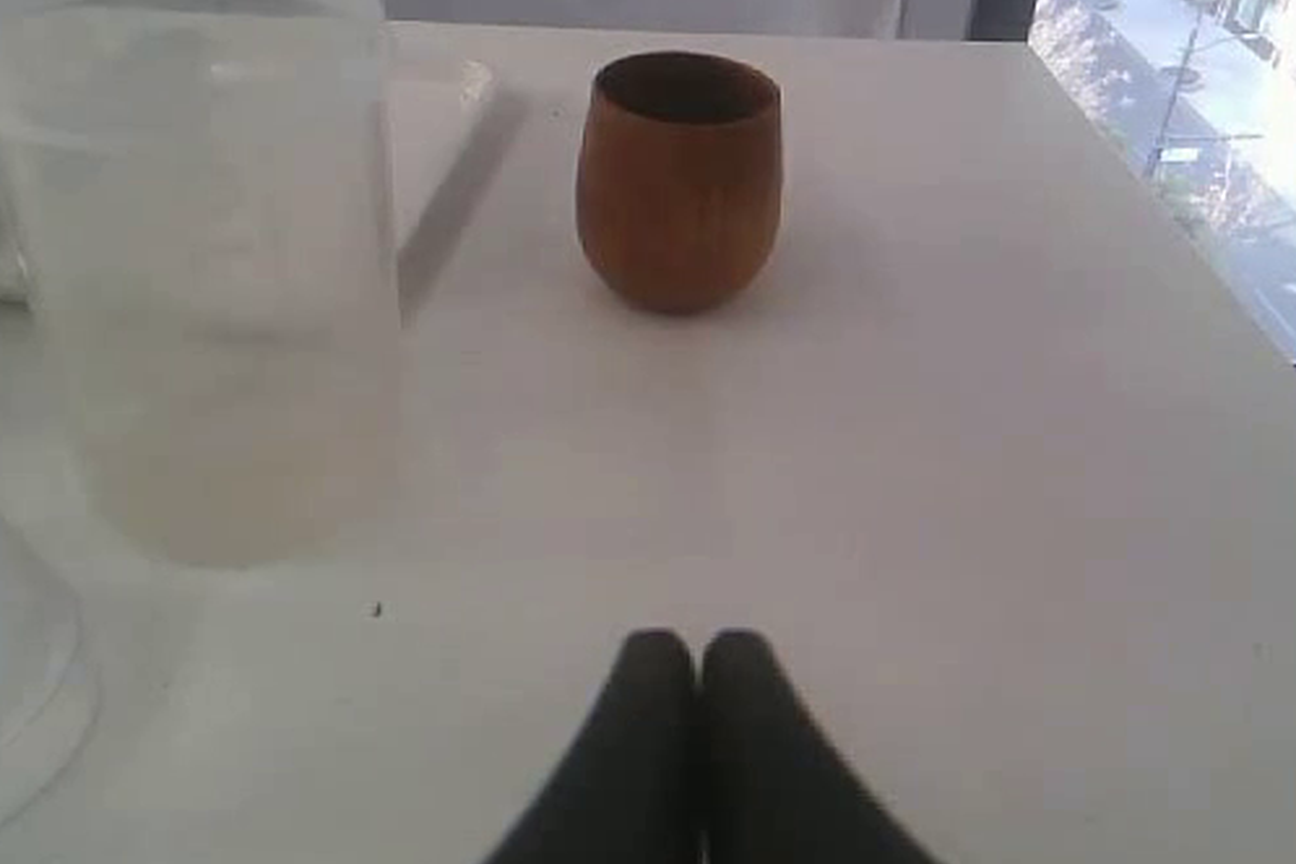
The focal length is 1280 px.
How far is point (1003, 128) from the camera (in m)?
0.636
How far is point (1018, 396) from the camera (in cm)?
44.2
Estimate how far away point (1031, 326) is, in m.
0.480
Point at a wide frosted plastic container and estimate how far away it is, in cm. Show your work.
Position in the image: (180, 97)
Opposite edges: (24, 263), (390, 244)
Apparent size = sqrt((390 - 24)**2 + (263 - 244)**2) = 366 px
Actual size ~ 8.3 cm
Depth = focal length * actual size / apparent size = 1280 * 8.3 / 366 = 29.0 cm
